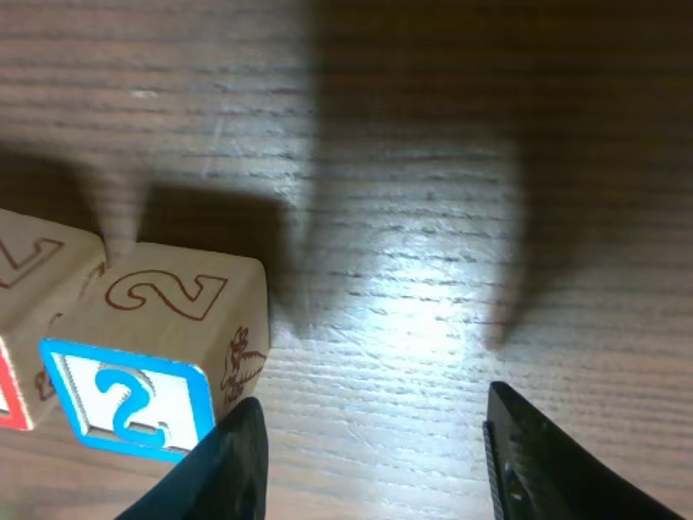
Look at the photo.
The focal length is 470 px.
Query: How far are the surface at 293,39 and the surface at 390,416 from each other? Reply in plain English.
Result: It's about 8.8 centimeters.
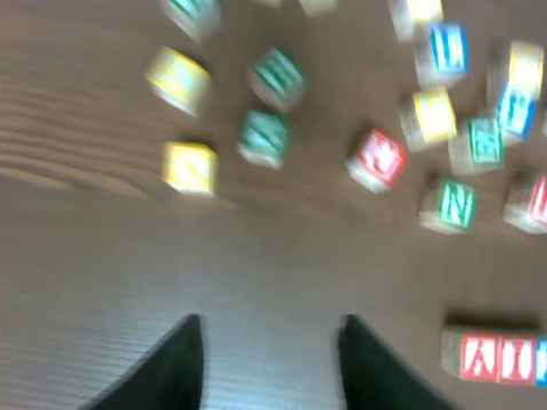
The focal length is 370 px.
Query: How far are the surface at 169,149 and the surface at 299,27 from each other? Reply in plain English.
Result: It's about 15.8 centimeters.
